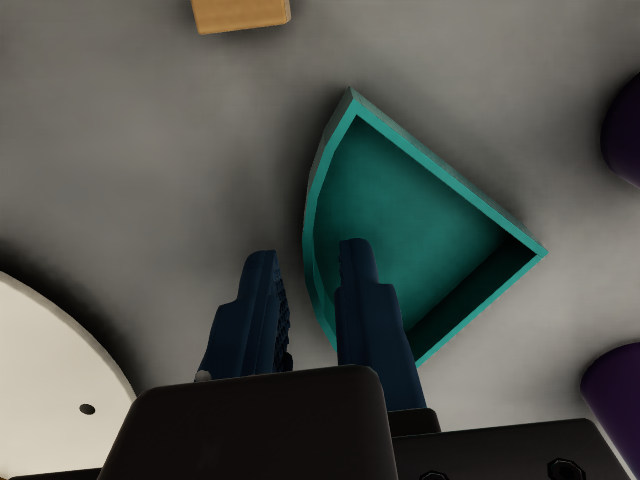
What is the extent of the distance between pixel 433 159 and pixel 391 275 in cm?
5.4

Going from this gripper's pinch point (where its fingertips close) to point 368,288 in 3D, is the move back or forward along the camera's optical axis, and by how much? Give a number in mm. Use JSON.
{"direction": "back", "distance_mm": 36}

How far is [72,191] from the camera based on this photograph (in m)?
0.163

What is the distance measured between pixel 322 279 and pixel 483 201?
6.8 centimetres

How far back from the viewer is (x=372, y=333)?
10.5 centimetres

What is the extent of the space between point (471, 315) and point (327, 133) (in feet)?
0.275

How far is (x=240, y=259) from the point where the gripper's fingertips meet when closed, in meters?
0.035

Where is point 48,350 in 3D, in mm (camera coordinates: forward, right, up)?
(174, -106, -43)

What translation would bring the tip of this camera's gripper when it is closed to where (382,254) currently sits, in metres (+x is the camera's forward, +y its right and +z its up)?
(0.013, 0.026, 0.008)

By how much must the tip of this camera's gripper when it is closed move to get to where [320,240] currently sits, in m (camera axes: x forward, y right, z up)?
(0.010, 0.003, 0.013)

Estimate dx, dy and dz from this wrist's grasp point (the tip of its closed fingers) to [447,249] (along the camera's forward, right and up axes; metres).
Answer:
(0.012, 0.051, 0.010)

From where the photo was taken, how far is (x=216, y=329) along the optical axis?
0.381 ft

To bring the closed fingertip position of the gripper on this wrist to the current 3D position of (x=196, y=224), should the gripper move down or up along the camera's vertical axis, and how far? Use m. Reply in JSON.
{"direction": "up", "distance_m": 0.019}

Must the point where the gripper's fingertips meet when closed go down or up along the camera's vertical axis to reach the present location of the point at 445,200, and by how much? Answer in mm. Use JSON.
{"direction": "up", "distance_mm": 28}

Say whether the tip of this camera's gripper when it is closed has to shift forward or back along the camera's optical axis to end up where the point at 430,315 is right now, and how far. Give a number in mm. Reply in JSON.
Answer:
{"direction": "forward", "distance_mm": 24}

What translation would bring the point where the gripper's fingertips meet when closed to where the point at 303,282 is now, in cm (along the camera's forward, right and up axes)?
(2.4, -0.4, -0.4)

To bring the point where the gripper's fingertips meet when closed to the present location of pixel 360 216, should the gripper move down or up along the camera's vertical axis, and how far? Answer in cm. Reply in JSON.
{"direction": "up", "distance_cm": 2.2}

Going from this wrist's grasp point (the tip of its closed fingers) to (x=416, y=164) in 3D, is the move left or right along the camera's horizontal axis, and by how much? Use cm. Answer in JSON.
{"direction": "right", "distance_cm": 3.6}

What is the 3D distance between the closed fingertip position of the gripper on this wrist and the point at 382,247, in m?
0.031

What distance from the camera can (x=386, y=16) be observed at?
0.445ft
